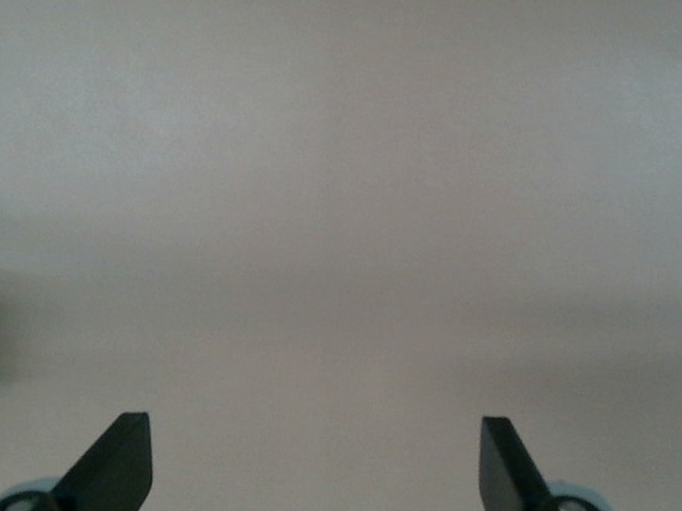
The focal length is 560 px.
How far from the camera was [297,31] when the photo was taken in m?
0.542

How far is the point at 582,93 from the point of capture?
53.3 cm

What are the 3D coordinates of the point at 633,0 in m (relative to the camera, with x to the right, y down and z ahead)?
(0.284, -0.247, 0.519)

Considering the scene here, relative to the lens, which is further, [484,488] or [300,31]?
[300,31]

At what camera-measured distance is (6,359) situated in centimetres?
60.4

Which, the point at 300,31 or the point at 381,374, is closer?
the point at 300,31

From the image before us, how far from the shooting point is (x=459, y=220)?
1.826ft

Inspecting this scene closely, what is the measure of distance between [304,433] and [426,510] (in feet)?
0.498

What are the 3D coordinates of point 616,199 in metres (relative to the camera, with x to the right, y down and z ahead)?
(0.273, -0.056, 0.544)

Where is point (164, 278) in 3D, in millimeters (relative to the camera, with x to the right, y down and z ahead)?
(-181, 23, 583)

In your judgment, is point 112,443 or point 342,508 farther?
point 342,508

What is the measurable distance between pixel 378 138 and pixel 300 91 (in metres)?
0.090

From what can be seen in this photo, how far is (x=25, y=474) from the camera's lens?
0.619 metres

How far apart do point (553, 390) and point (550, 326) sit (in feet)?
0.219

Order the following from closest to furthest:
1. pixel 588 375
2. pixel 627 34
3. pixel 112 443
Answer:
pixel 112 443 → pixel 627 34 → pixel 588 375

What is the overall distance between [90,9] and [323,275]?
13.94 inches

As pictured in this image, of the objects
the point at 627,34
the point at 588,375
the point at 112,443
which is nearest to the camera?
the point at 112,443

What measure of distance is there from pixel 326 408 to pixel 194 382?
140 mm

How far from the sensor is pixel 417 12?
533mm

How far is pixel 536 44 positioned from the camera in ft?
1.738

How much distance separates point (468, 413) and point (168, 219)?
36.6 centimetres

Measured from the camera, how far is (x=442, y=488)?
59.4cm

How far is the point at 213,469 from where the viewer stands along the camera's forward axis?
1.989ft
